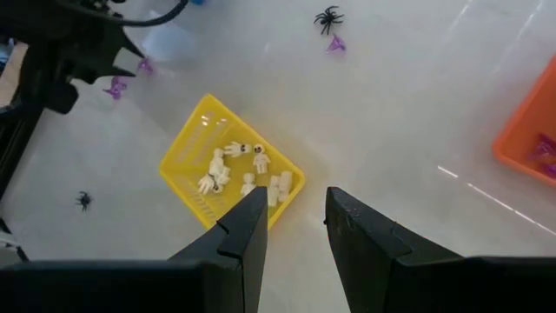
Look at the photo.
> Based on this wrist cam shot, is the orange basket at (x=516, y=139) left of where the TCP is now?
no
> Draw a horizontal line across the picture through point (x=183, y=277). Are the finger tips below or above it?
above
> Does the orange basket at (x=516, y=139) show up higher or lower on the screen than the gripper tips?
higher
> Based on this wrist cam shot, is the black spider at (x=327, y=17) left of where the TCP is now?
no
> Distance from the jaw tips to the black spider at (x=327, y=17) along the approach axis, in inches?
10.5 inches
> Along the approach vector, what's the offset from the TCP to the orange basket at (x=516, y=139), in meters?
0.124 meters
